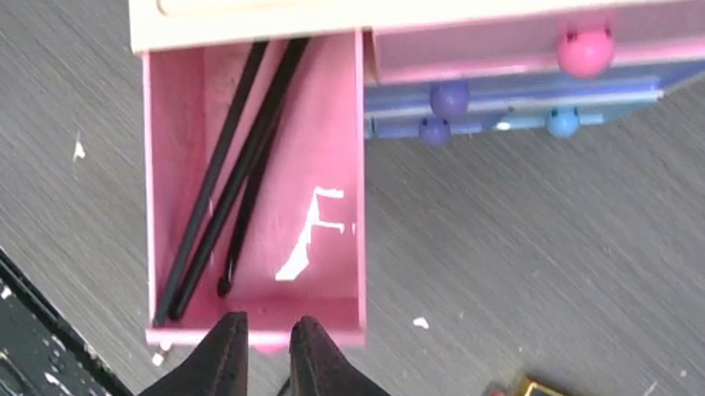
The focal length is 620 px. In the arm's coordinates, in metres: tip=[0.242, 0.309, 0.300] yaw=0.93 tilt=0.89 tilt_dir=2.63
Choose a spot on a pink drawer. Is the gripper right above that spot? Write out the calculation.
Pink drawer: pixel (300, 278)
Spot straight below the gripper: (312, 296)
Gap right in the picture ≈ -0.005 m
Gap up in the picture ≈ 0.008 m
Picture right, in the arm's axes = (cos(yaw), sin(yaw)) = (cos(0.93), sin(0.93)) = (0.598, 0.802)
Picture up, in the arm's axes = (-sin(yaw), cos(yaw)) = (-0.802, 0.598)
Move = gap right × picture right + gap up × picture up = -0.005 × (0.598, 0.802) + 0.008 × (-0.802, 0.598) = (-0.009, 0.001) m
Goal = tip + move = (0.242, 0.309) + (-0.009, 0.001) = (0.233, 0.310) m
Distance to move = √((-0.009)² + 0.001²) = 0.009 m
Lined up (within 0.02 m)? 0.009 < 0.02, so yes
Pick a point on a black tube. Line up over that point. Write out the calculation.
Black tube: pixel (207, 188)
Spot straight below the gripper: (312, 296)
Gap right in the picture ≈ -0.037 m
Gap up in the picture ≈ 0.043 m
Picture right, in the arm's axes = (cos(yaw), sin(yaw)) = (cos(0.93), sin(0.93)) = (0.598, 0.802)
Picture up, in the arm's axes = (-sin(yaw), cos(yaw)) = (-0.802, 0.598)
Move = gap right × picture right + gap up × picture up = -0.037 × (0.598, 0.802) + 0.043 × (-0.802, 0.598) = (-0.057, -0.004) m
Goal = tip + move = (0.242, 0.309) + (-0.057, -0.004) = (0.185, 0.305) m
Distance to move = √((-0.057)² + (-0.004)²) = 0.057 m
Lined up before moving (within 0.02 m)? 0.057 ≥ 0.02, so no
